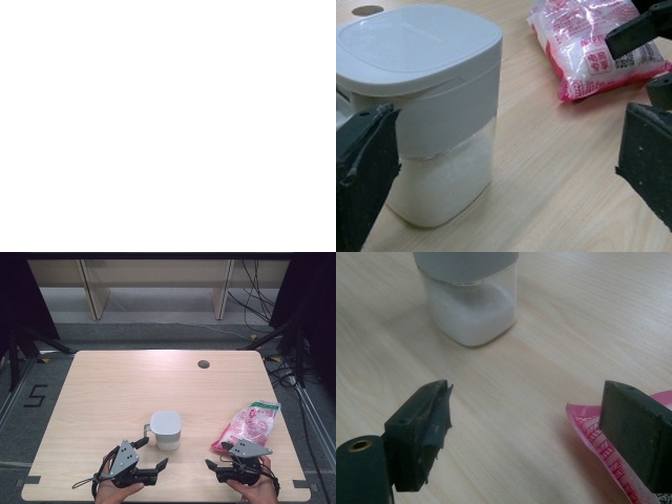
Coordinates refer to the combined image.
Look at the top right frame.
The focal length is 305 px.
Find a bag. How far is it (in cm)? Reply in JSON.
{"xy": [595, 28], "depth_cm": 31.5}
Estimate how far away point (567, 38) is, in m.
0.323
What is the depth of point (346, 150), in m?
0.070
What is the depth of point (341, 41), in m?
0.143
